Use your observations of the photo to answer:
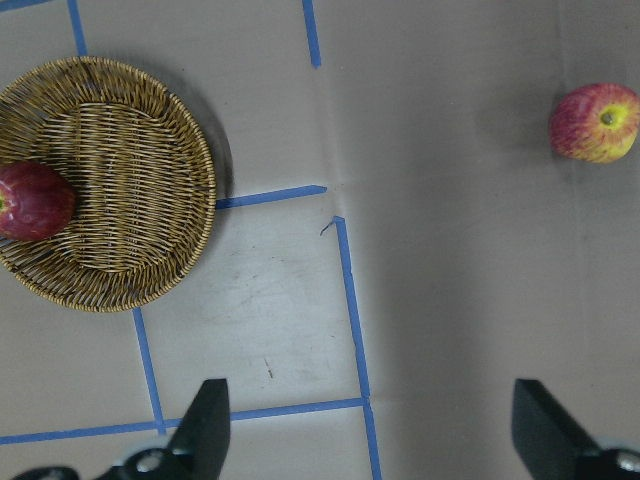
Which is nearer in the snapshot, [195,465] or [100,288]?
[195,465]

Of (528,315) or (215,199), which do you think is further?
(528,315)

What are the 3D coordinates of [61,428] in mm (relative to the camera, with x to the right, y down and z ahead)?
(-309, 218, 538)

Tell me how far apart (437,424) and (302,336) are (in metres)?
0.18

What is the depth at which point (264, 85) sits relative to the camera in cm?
46.3

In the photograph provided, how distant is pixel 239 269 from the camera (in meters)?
0.50

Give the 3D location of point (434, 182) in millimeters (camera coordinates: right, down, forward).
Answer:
(107, -58, 471)

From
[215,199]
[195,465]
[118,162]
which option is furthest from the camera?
[118,162]

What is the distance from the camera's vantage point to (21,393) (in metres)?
0.53

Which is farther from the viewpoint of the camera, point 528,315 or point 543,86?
point 528,315

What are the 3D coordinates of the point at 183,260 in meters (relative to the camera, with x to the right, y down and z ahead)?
(-0.145, 0.020, 0.467)

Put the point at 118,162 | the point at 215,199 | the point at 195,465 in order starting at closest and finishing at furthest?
the point at 195,465, the point at 215,199, the point at 118,162

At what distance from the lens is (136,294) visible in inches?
18.62

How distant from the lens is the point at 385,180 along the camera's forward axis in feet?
1.55

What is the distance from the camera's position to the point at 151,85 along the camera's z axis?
434 millimetres

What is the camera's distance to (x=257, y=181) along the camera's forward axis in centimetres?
48.0

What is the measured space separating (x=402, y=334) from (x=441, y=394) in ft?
0.27

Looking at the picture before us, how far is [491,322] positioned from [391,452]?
0.18 metres

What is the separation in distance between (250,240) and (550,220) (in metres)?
0.31

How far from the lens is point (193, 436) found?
0.11 meters

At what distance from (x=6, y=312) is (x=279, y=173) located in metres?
0.34

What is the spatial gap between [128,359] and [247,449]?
0.552ft

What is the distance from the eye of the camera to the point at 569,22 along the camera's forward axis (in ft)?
1.44
